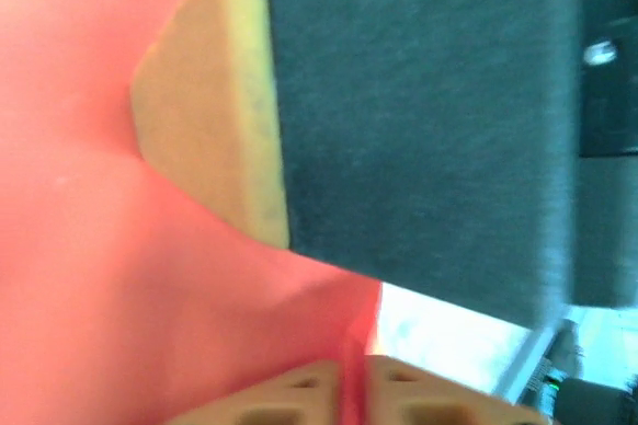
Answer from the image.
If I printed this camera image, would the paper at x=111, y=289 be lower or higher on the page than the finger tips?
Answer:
Higher
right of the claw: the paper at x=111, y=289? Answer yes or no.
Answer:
No
